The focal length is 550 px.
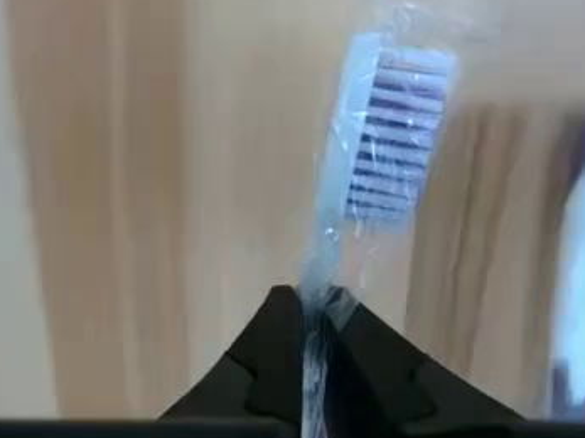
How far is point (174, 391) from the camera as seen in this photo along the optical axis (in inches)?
5.56

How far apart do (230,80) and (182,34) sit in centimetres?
1.3

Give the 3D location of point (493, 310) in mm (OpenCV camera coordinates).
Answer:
(50, 23, 141)

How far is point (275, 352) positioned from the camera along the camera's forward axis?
0.075 metres

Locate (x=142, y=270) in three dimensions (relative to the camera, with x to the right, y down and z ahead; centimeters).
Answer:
(-3.6, 1.2, 12.9)

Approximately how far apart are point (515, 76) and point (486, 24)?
0.52 inches

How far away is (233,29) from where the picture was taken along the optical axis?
0.113 m

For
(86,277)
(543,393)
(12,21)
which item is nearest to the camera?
(12,21)

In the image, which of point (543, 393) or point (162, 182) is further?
point (543, 393)

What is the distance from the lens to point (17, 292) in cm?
12.8

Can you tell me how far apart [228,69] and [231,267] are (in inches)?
1.80

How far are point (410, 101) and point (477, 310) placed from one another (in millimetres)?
62

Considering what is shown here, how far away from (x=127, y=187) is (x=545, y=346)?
11.3 centimetres

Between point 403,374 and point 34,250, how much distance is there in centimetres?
9.3

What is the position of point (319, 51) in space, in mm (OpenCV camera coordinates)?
(5, -35, 116)

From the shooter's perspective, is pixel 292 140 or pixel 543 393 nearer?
pixel 292 140

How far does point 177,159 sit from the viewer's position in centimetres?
12.1

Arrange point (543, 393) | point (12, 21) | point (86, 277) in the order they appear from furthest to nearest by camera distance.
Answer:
point (543, 393)
point (86, 277)
point (12, 21)

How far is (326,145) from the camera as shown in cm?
12.3

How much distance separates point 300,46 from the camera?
11.5 centimetres

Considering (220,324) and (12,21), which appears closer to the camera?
(12,21)

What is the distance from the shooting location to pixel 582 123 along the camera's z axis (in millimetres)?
127

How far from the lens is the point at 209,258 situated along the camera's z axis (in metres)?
0.129
